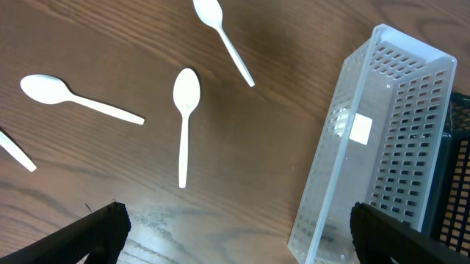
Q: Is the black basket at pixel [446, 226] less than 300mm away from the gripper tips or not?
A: no
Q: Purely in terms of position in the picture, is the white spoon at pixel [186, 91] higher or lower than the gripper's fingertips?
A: higher
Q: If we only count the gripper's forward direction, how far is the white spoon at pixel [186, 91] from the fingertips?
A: 265mm
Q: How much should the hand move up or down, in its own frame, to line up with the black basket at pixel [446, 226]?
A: down 219mm
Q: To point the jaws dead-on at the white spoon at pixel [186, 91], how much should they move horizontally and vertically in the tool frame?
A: left 72mm, down 26mm
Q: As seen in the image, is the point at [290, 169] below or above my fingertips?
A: above
